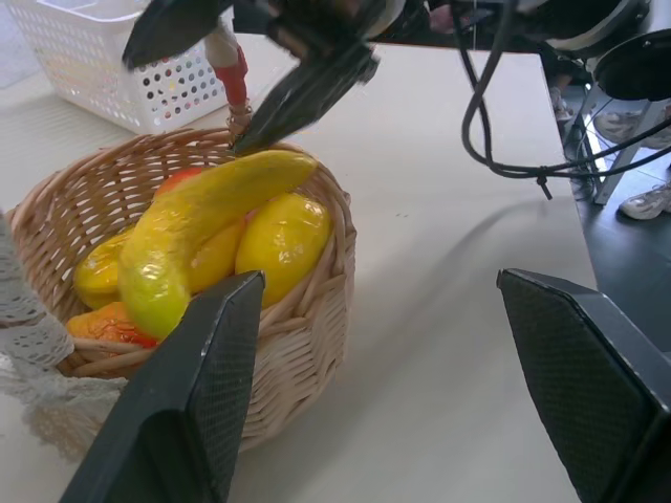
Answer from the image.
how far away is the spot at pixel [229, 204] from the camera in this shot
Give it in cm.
That's 22.7 centimetres.
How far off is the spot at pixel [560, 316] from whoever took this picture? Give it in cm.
Roughly 7.6 centimetres from the viewpoint.
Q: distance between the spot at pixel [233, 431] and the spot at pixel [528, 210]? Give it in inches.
Looks like 13.8 inches.
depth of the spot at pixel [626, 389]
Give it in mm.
About 60 millimetres.
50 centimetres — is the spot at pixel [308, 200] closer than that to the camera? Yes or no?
Yes
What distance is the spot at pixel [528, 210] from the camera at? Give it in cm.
The depth is 36.1 centimetres.
